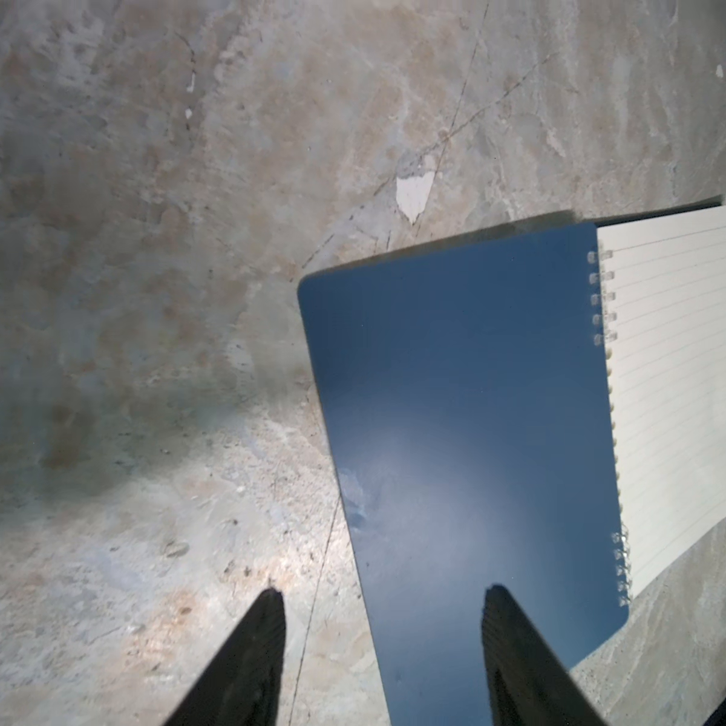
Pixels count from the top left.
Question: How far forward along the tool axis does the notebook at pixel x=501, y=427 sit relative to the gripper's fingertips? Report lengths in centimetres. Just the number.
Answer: 9.4

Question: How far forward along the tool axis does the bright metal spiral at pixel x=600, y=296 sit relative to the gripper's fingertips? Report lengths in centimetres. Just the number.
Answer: 14.6

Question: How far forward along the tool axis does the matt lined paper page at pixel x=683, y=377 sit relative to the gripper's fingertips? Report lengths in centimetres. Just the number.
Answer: 17.1

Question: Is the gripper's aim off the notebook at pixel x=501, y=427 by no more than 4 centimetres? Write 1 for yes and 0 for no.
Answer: 0

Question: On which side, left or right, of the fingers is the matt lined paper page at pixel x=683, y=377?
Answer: right

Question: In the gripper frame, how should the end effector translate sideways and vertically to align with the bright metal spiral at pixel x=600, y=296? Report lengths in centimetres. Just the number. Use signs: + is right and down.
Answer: [+11.5, -2.3]

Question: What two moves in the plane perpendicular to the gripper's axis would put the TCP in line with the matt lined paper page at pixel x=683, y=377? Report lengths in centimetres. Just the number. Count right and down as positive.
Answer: [+19.5, +3.6]

